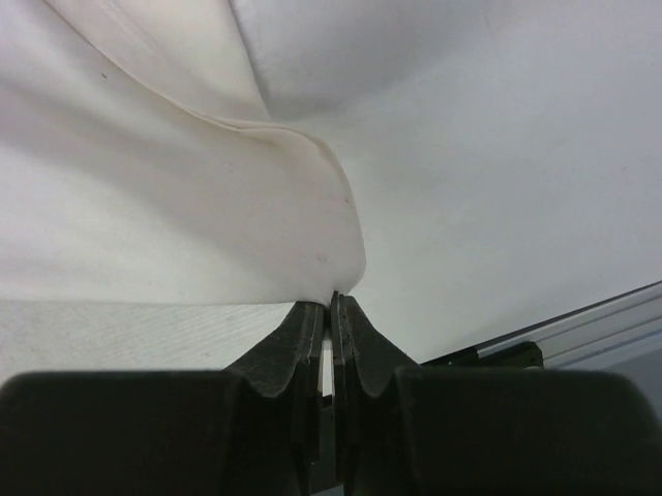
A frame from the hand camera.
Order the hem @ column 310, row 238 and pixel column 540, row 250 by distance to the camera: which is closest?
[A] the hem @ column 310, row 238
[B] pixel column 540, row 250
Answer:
[A] the hem @ column 310, row 238
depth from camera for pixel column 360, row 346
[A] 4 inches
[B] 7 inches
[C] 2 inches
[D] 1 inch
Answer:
[A] 4 inches
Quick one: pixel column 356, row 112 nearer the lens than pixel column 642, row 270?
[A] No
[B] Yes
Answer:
[B] Yes
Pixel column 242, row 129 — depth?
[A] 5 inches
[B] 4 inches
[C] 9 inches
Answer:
[C] 9 inches
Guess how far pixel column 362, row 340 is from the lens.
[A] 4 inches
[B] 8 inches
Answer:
[A] 4 inches
